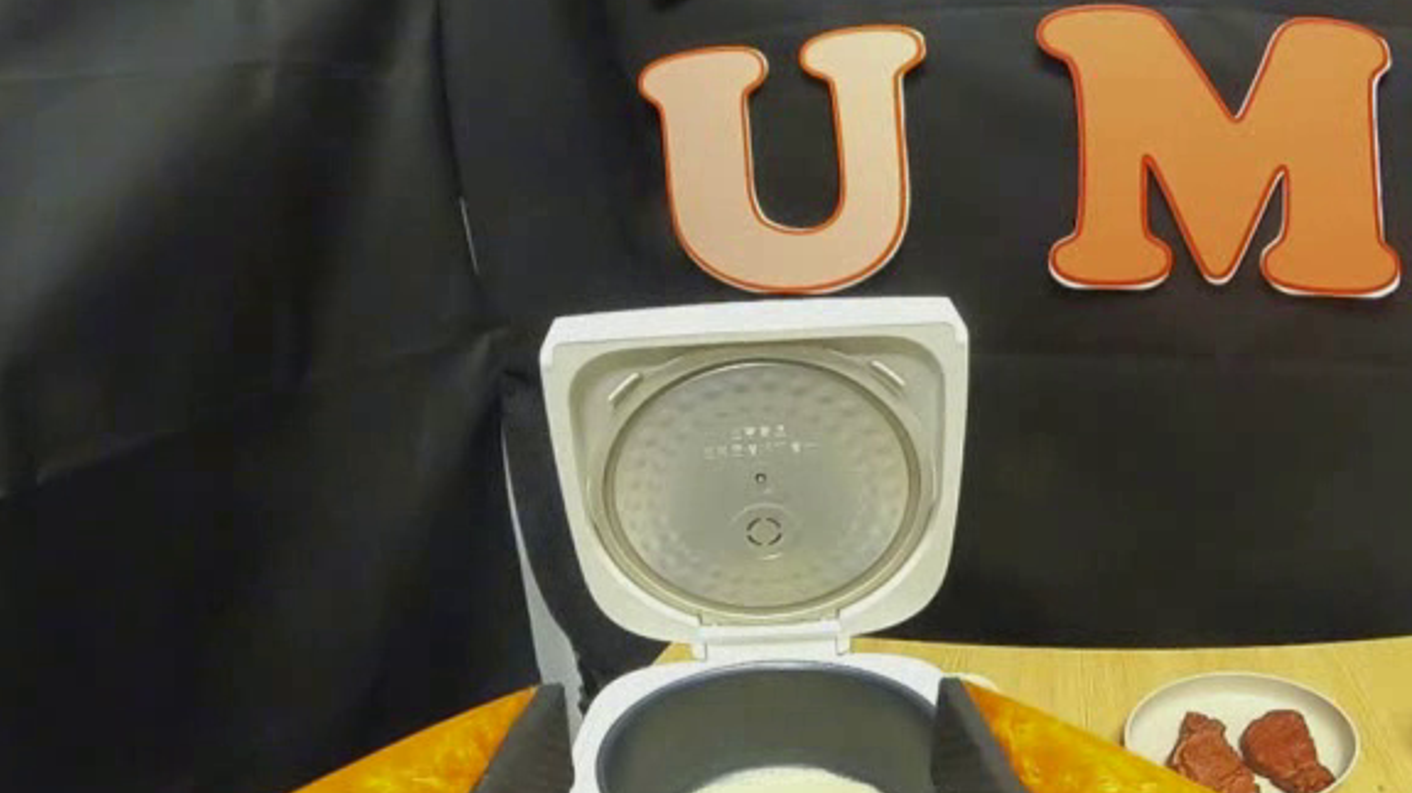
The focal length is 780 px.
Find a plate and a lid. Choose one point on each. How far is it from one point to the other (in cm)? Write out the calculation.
Plate: pixel (1229, 696), depth: about 53.1 cm
Lid: pixel (760, 413), depth: about 43.9 cm
Difference across the image: about 49.5 cm
Depth difference = 53.1 - 43.9 = 9.2 cm
Total distance = sqrt(difference across the image^2 + depth difference^2) = sqrt(49.5^2 + 9.2^2) = 50.3 cm
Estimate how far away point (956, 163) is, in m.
0.716
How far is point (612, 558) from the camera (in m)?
0.482
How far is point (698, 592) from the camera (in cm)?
49.5
